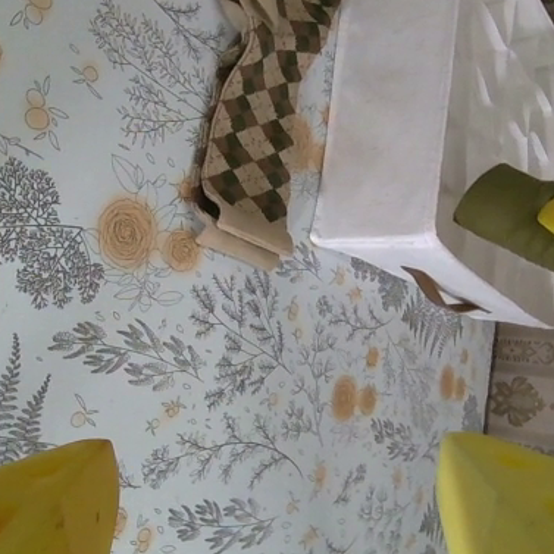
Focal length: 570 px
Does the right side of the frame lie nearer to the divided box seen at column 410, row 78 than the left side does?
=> yes
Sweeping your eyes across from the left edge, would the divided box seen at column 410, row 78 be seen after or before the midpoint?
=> after
